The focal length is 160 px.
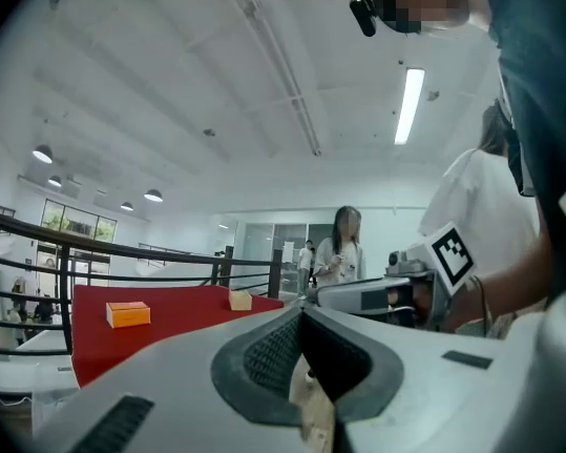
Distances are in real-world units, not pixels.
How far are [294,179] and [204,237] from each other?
320.3 cm

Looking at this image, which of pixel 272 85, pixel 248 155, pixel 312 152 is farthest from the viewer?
pixel 248 155

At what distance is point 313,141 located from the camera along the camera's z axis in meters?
2.976

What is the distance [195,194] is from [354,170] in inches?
192.82

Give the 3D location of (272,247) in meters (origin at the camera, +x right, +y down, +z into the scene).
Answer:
(-0.391, 0.773, 5.778)

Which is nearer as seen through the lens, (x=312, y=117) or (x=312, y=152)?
(x=312, y=117)

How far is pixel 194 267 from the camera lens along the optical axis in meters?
3.017

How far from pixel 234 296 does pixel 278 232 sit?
489.0 centimetres

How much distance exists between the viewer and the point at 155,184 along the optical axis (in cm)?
526.7

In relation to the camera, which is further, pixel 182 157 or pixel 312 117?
pixel 182 157

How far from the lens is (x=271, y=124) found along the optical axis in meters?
2.968

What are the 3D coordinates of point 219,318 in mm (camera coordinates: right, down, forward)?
(-342, 488, 752)

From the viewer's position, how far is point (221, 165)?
473.9cm

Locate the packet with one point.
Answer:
[130,315]

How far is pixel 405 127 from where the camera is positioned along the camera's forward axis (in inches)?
61.72

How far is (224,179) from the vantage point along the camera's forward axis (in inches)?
179.31

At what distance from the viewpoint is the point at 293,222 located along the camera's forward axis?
5588 mm

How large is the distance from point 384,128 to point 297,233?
4043mm
